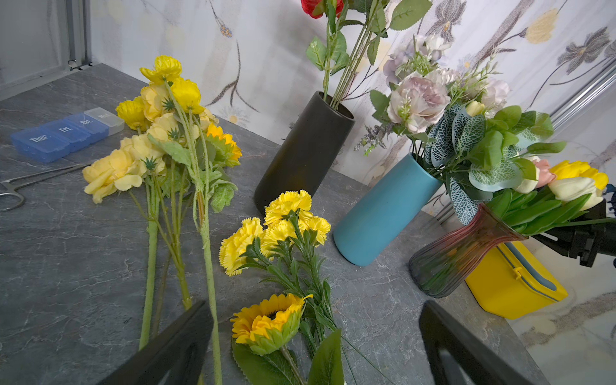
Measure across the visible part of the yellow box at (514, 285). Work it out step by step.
Actual size ≈ 18.8 cm
Edges: (488, 311), (539, 262)
Apparent size = √((539 − 488)² + (311 − 262)²) = 71 px
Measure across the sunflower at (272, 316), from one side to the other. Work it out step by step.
Actual size ≈ 5.2 cm
Edges: (265, 299), (285, 344)
Apparent size = √((285 − 265)² + (344 − 299)²) = 49 px
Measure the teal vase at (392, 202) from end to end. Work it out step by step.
Actual size ≈ 19.9 cm
Edges: (343, 255), (424, 169)
Apparent size = √((424 − 343)² + (255 − 169)²) = 118 px
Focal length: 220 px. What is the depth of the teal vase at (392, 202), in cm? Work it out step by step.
Distance = focal length × actual size / apparent size = 220 × 19.9 / 118 = 37.1 cm
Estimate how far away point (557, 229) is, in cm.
36.1
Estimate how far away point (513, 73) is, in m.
0.607
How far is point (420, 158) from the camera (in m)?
0.339
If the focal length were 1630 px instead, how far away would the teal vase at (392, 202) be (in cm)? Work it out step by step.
Distance = focal length × actual size / apparent size = 1630 × 19.9 / 118 = 274.9 cm
